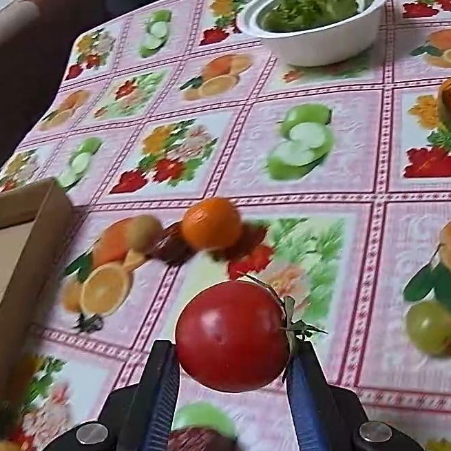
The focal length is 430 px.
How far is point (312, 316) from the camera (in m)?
0.209
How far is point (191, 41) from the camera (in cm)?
49.1
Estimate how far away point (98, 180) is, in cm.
38.8
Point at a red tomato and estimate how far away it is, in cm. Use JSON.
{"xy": [233, 335], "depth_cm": 11.0}
